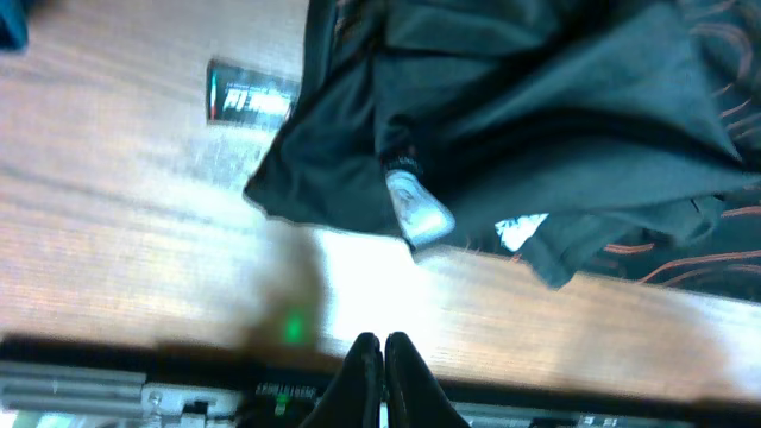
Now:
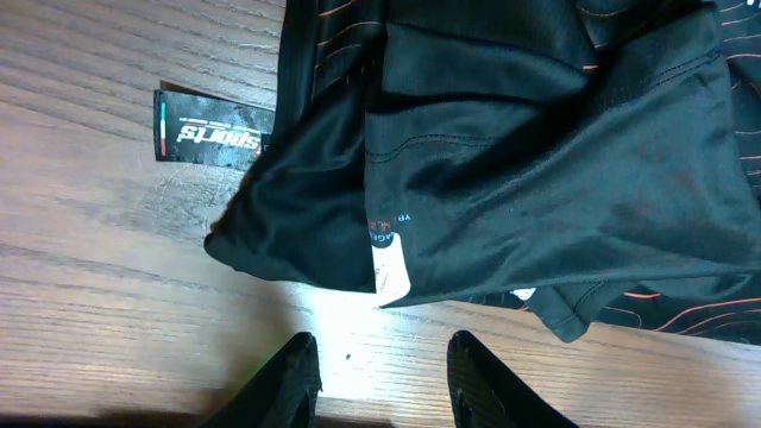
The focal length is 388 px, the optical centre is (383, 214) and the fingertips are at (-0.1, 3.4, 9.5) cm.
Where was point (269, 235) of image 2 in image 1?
[295, 183]
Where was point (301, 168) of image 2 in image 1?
[321, 128]
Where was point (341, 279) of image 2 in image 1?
[358, 223]
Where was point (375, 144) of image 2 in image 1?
[381, 88]
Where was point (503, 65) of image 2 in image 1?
[481, 30]
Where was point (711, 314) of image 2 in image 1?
[688, 269]
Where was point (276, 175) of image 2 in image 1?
[301, 132]
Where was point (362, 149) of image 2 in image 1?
[371, 110]
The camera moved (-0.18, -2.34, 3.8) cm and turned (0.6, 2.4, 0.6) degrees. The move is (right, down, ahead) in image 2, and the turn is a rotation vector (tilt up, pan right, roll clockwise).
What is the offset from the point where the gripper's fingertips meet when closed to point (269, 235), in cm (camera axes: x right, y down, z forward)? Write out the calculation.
Same point in image 1: (295, 183)
Lens distortion: small
Without the rotation = (295, 183) rotated by (-0.6, -2.4, -0.6) degrees = (278, 188)
Disparity in y = 188 − 235 = -47 px
Pixels from centre = 188 − 214 = -26 px
Depth = (focal length × move down − pixels from centre × move ahead) ÷ disparity = (388 × (-2.34) − (-26) × 3.8) ÷ (-47) = (-907.92 − (-98.8)) ÷ (-47) = -809.12 ÷ (-47) = 17.2 cm
Right of the camera = (x − centre x) × depth ÷ focal length = (269 − 383) × 17.2 ÷ 388 = -5.1 cm
Down from the camera = (y − centre y) × depth ÷ focal length = (235 − 214) × 17.2 ÷ 388 = 0.9 cm
From the fingertips = (right, down, depth) − fingertips = (-5.1, 0.9, 17.2) − (-0.1, 3.4, 9.5) = (-5.0, -2.5, 7.7) cm
Between the fingers? no
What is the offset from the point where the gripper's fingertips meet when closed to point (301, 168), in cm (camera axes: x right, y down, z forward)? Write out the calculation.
Same point in image 1: (321, 128)
Lens distortion: small
Without the rotation = (321, 128) rotated by (-0.6, -2.4, -0.6) degrees = (303, 132)
Disparity in y = 132 − 168 = -36 px
Pixels from centre = 132 − 214 = -82 px
Depth = (focal length × move down − pixels from centre × move ahead) ÷ disparity = (388 × (-2.34) − (-82) × 3.8) ÷ (-36) = (-907.92 − (-311.6)) ÷ (-36) = -596.32 ÷ (-36) = 16.6 cm
Right of the camera = (x − centre x) × depth ÷ focal length = (301 − 383) × 16.6 ÷ 388 = -3.5 cm
Down from the camera = (y − centre y) × depth ÷ focal length = (168 − 214) × 16.6 ÷ 388 = -2.0 cm
From the fingertips = (right, down, depth) − fingertips = (-3.5, -2.0, 16.6) − (-0.1, 3.4, 9.5) = (-3.4, -5.4, 7.1) cm
Between the fingers? no
